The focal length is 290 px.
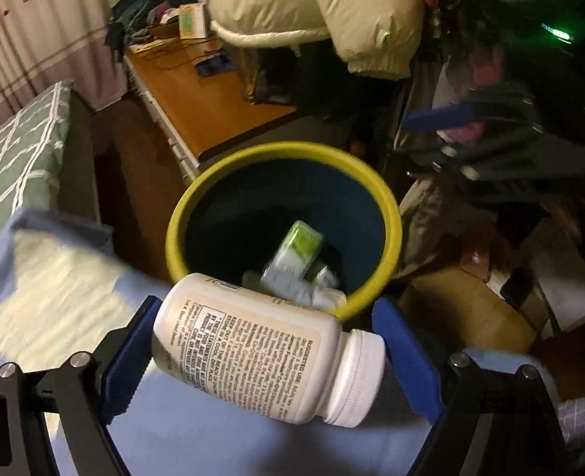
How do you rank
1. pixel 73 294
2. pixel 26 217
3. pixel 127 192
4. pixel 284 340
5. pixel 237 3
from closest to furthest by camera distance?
pixel 284 340 → pixel 73 294 → pixel 26 217 → pixel 237 3 → pixel 127 192

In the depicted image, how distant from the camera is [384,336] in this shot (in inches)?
3.89

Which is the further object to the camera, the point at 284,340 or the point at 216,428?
the point at 216,428

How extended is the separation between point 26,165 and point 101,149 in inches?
49.48

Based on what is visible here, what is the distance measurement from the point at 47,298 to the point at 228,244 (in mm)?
229

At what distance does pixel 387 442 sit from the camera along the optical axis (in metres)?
0.124

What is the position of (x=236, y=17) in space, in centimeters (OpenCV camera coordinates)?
(-7.2, -31.3, 31.4)

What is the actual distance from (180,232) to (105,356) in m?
0.226

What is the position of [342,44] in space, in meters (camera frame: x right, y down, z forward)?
(0.064, -0.223, 0.276)

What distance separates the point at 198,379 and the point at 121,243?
4.460ft

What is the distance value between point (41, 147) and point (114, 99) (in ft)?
6.019

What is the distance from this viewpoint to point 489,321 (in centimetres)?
54.7

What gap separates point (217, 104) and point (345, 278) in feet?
1.829

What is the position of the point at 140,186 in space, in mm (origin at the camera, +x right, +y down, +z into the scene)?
(-856, -288, 1435)

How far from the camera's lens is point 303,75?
1.405 ft

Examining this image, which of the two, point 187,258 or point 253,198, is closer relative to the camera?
point 187,258

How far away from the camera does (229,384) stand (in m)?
0.085

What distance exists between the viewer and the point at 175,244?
0.271 metres

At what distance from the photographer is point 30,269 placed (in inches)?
7.59

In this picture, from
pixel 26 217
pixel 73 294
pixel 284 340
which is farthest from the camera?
pixel 26 217

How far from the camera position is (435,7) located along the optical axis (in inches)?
8.27

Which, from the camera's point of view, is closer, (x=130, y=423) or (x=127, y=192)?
(x=130, y=423)

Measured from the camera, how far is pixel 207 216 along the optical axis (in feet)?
1.061
